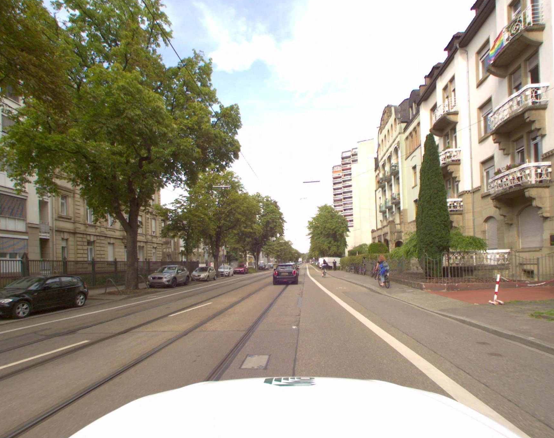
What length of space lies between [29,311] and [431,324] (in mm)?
13087

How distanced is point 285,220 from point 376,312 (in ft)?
204

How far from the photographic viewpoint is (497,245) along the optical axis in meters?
18.4

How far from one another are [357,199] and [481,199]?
191 ft

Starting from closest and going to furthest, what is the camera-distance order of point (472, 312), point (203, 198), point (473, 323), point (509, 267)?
point (473, 323) < point (472, 312) < point (509, 267) < point (203, 198)

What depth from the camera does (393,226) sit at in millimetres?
33926

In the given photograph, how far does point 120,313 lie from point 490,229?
20771 mm

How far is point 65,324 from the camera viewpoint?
27.9ft

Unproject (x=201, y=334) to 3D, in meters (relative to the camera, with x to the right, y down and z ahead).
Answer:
(-1.63, 2.48, 6.55)

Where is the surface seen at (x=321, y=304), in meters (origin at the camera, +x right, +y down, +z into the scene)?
(1.60, 3.02, 10.74)

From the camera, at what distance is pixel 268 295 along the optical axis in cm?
1397

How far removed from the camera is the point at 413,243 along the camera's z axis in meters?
16.9

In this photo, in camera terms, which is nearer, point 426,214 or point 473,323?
point 473,323

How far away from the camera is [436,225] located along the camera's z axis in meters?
14.6

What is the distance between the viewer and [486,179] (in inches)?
781

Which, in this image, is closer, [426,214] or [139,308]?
[139,308]

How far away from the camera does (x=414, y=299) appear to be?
11.1 m

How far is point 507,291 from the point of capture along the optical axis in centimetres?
1133

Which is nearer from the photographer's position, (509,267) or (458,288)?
(458,288)

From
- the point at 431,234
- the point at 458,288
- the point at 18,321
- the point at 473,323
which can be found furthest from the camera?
the point at 431,234

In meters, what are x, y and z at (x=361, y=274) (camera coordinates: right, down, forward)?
(7.76, 5.05, 27.54)

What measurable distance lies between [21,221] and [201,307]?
20886 mm

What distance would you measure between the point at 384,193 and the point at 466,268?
27.2m
